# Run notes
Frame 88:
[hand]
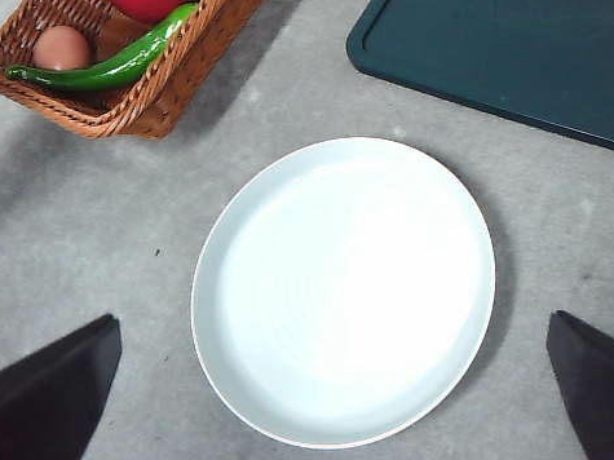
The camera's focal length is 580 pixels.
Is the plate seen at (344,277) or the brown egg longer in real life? the plate
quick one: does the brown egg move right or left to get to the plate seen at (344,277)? right
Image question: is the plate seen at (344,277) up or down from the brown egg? down
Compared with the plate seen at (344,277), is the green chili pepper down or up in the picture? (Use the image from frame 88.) up
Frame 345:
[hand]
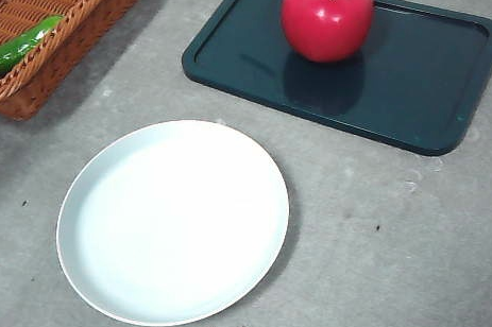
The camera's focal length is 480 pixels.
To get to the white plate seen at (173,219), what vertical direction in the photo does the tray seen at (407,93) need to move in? down
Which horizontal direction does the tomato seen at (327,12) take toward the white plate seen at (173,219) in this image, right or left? left
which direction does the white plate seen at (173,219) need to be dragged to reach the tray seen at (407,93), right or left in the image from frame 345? right
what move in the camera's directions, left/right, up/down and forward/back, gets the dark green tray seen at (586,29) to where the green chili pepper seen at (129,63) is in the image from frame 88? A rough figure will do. left 322 mm, then down 3 mm, then forward 86 mm
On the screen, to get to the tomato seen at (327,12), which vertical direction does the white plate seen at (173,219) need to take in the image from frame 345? up
